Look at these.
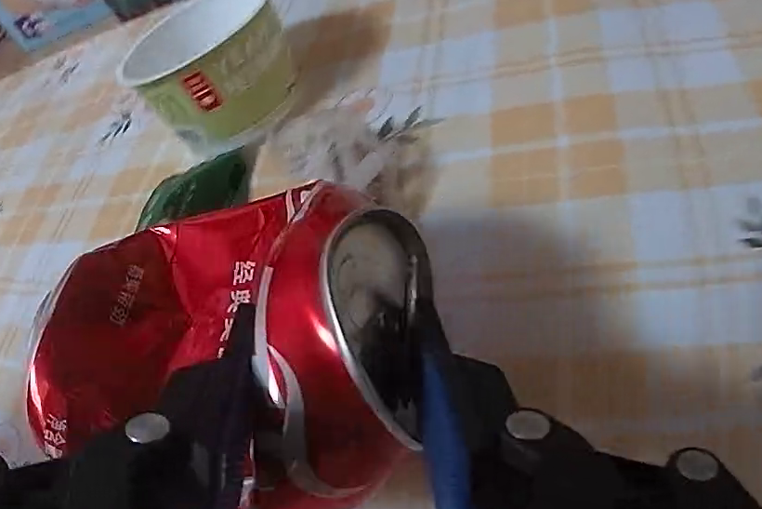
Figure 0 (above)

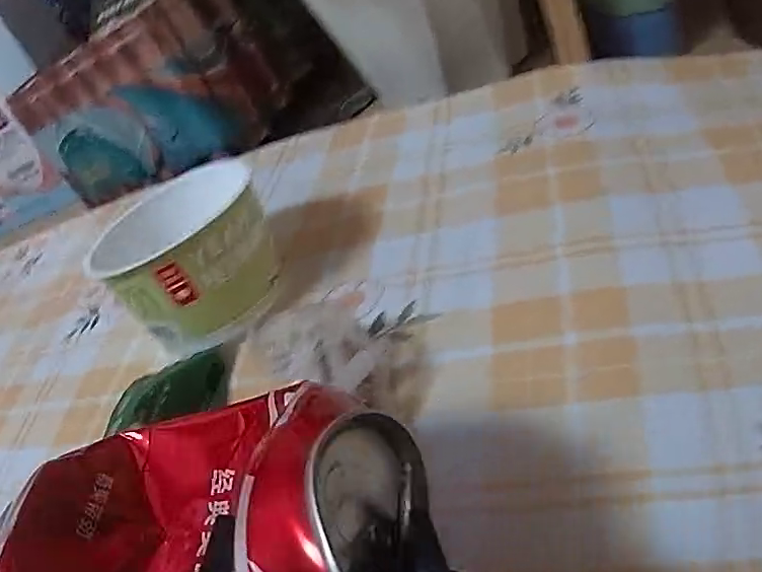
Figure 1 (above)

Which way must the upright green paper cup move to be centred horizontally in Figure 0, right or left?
Right

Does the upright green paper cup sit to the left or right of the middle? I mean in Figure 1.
Left

